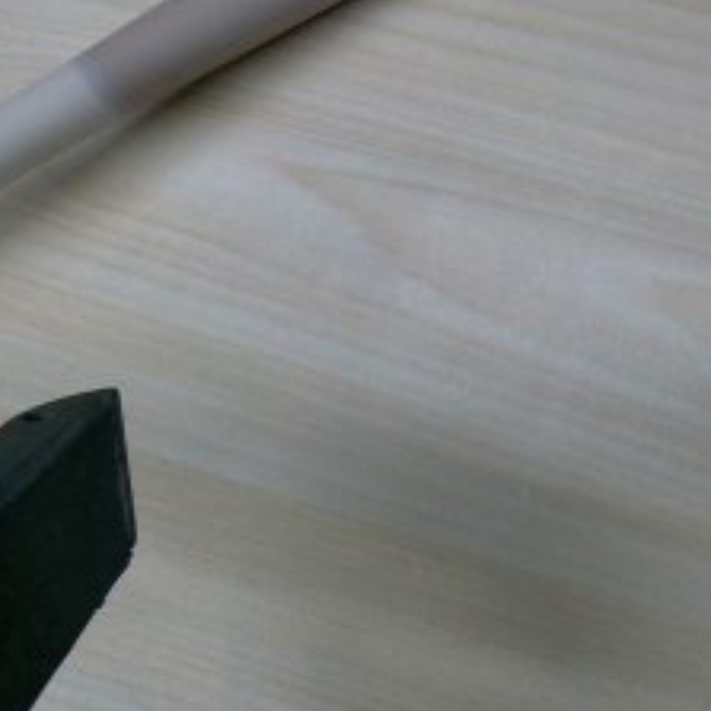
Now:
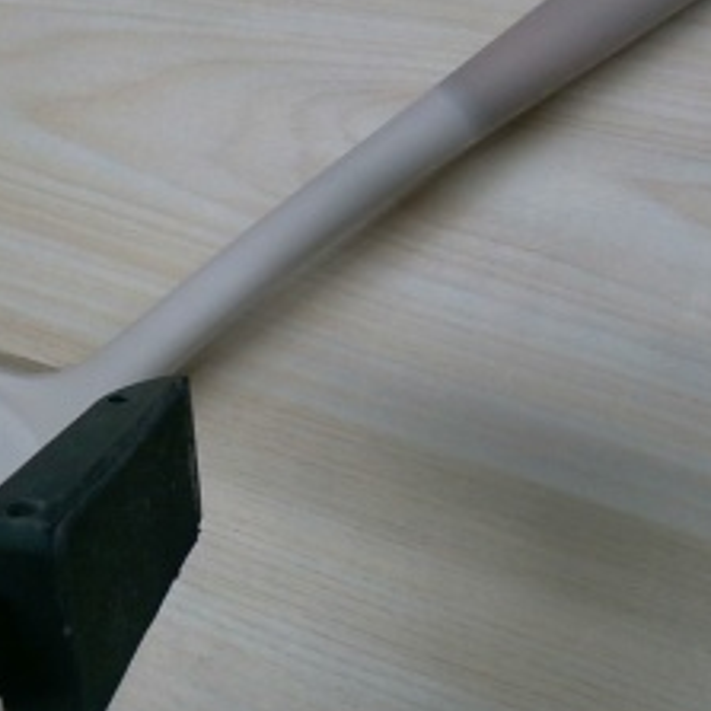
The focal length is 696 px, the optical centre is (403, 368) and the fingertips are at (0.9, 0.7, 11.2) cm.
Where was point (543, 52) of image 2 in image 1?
[183, 34]
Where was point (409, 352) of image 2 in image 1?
[51, 329]
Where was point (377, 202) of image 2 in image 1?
[12, 172]
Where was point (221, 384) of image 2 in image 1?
out of view
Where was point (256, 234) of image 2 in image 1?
out of view
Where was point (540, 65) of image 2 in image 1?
[180, 47]
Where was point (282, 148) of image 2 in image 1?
out of view
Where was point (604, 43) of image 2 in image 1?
[248, 30]
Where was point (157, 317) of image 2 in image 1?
out of view
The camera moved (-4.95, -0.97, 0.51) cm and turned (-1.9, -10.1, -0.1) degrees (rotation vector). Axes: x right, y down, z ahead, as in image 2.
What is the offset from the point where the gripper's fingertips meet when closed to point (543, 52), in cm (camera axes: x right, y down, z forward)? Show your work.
Match in image 1: (183, 34)
Lens distortion: small
With the camera's turn undone = (183, 34) rotated by (1.9, 10.1, 0.1) degrees = (310, 19)
Shift in x = 310 − 543 = -233 px
Pixels from centre = 310 − 403 = -93 px
Depth = (focal length × move right − pixels from centre × move ahead) / shift = (696 × (-4.95) − (-93) × 0.51) / (-233) = (-3445.2 − (-47.43)) / (-233) = -3397.77 / (-233) = 14.6 cm
Right of the camera = (x − centre x) × depth / focal length = (543 − 403) × 14.6 / 696 = 2.9 cm
Down from the camera = (y − centre y) × depth / focal length = (52 − 368) × 14.6 / 696 = -6.6 cm
Offset = (right, down, depth) − fingertips = (2.9, -6.6, 14.6) − (0.9, 0.7, 11.2) = (2.0, -7.3, 3.4) cm
Between the fingers? no
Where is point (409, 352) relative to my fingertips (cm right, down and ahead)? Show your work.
Match in image 1: (51, 329)
Lens distortion: small
With the camera's turn undone = (51, 329) rotated by (1.9, 10.1, 0.1) degrees = (193, 309)
Shift in x = 193 − 409 = -216 px
Pixels from centre = 193 − 403 = -210 px
Depth = (focal length × move right − pixels from centre × move ahead) / shift = (696 × (-4.95) − (-210) × 0.51) / (-216) = (-3445.2 − (-107.1)) / (-216) = -3338.1 / (-216) = 15.5 cm
Right of the camera = (x − centre x) × depth / focal length = (409 − 403) × 15.5 / 696 = 0.1 cm
Down from the camera = (y − centre y) × depth / focal length = (352 − 368) × 15.5 / 696 = -0.4 cm
Offset = (right, down, depth) − fingertips = (0.1, -0.4, 15.5) − (0.9, 0.7, 11.2) = (-0.8, -1.1, 4.3) cm
Between the fingers? no
